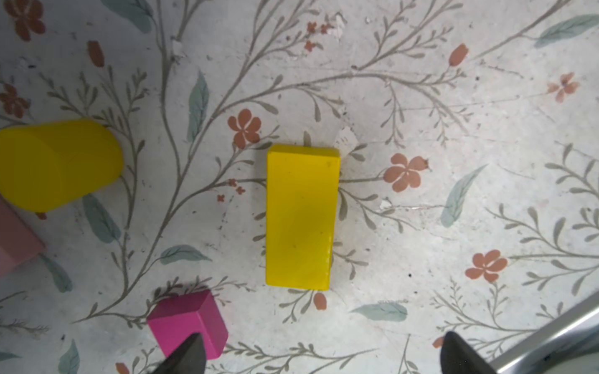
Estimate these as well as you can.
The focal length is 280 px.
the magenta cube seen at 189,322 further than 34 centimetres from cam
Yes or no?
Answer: No
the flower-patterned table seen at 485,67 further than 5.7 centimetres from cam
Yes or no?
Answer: Yes
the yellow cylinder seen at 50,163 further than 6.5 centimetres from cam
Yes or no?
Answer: Yes
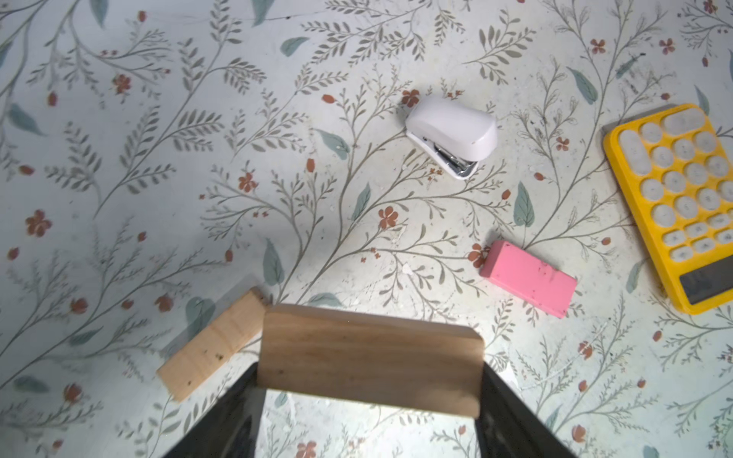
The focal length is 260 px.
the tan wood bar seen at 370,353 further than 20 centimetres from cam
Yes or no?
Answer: No
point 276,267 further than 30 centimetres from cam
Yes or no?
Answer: No
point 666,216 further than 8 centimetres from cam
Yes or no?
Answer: Yes
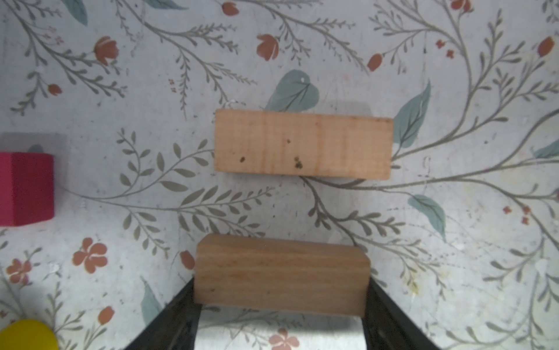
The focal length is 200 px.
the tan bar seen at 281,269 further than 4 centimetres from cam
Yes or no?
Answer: Yes
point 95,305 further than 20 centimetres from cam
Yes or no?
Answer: No
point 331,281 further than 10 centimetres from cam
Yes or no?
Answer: No
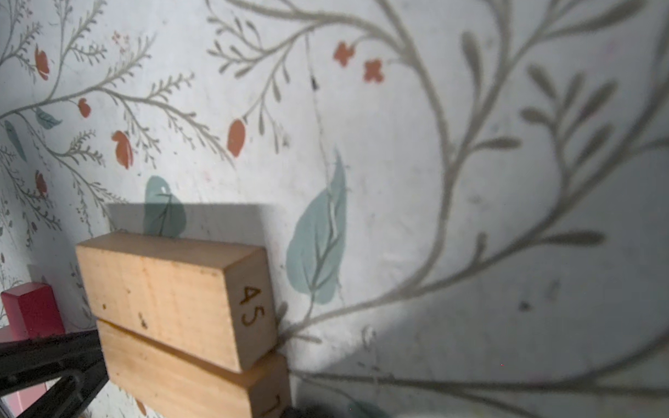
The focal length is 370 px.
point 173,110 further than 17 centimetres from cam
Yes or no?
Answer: No
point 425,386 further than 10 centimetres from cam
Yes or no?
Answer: No
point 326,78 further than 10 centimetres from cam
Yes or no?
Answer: No
